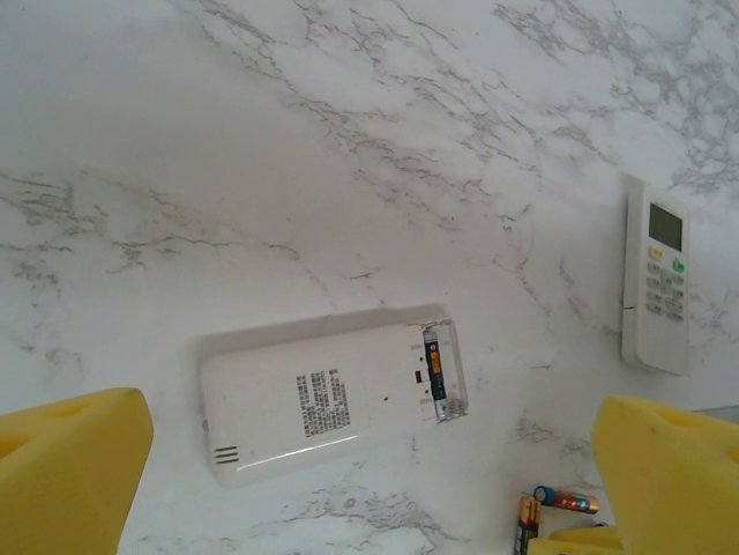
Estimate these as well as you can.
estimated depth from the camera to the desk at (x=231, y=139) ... 21.3 centimeters
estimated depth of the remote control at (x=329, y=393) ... 19.5 centimeters
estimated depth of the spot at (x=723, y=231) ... 38.4 centimeters
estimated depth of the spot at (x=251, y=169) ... 21.5 centimeters
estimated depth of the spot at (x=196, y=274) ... 19.6 centimeters
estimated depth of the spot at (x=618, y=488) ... 8.6 centimeters
